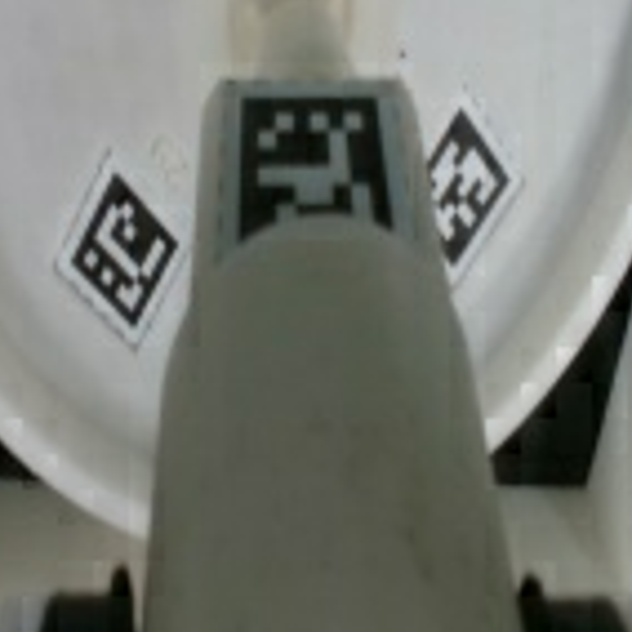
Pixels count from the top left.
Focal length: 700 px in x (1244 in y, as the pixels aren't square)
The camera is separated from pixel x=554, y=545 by 228 mm.
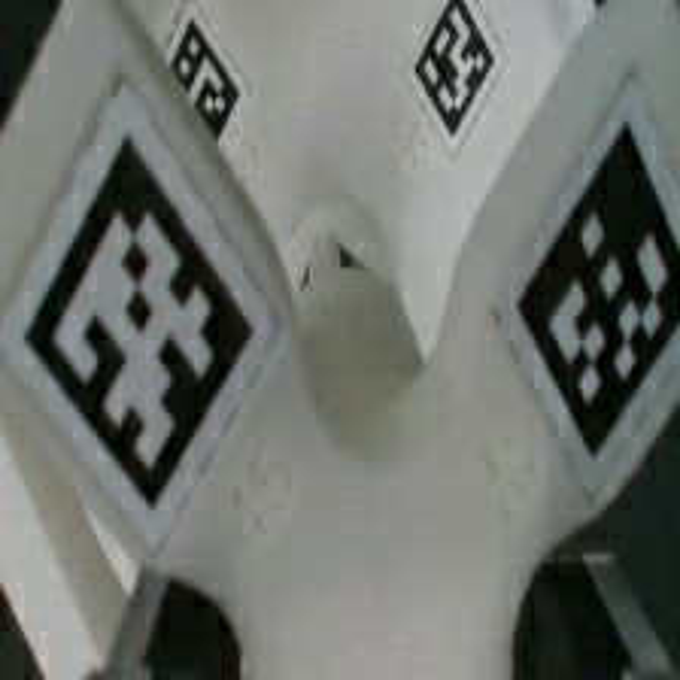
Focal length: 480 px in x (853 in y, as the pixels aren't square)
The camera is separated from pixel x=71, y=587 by 169 mm.
